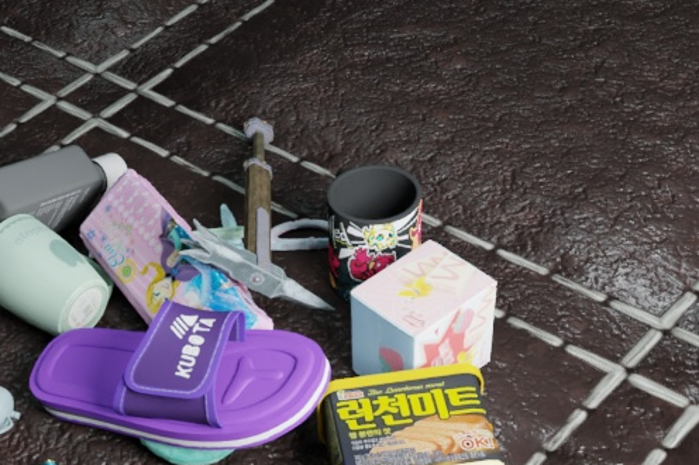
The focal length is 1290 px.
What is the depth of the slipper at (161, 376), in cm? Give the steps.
Opposite edges: (40, 353), (321, 396)
True span parallel to the image plane ~ 22.8 cm
Span in the image = sqrt((321 - 40)**2 + (396 - 353)**2) = 284 px
Depth = focal length * true span / span in the image = 1290 * 22.8 / 284 = 103.6 cm
